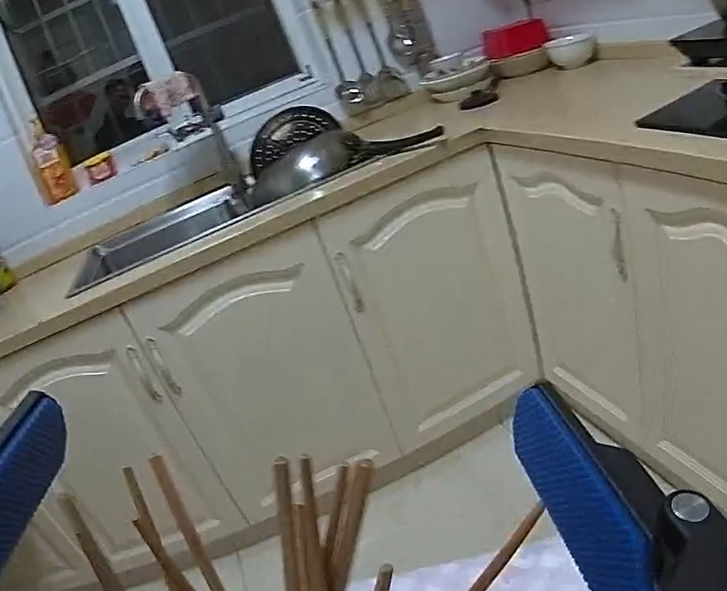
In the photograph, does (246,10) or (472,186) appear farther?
(246,10)

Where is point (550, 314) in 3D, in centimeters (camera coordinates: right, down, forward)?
(45.1, 5.2, 130.9)

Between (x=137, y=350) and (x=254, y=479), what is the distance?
0.43 metres

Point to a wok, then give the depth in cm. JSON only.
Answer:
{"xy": [315, 155], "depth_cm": 125.2}

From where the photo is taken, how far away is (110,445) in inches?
44.91

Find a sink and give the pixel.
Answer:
(160, 237)

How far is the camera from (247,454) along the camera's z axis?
1.26m

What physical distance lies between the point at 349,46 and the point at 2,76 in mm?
1067

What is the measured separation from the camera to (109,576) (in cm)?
20.6

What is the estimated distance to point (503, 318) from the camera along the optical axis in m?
1.38

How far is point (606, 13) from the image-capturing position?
132.4 cm

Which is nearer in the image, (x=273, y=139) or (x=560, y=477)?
(x=560, y=477)

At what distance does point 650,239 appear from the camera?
2.793ft

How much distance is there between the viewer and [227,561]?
1.34 m

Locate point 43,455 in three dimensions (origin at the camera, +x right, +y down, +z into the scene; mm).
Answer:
(-61, 33, 95)

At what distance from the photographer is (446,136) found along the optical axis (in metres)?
1.20

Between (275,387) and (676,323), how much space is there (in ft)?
2.71

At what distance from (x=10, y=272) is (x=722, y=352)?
172.4cm

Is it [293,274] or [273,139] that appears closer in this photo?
[293,274]
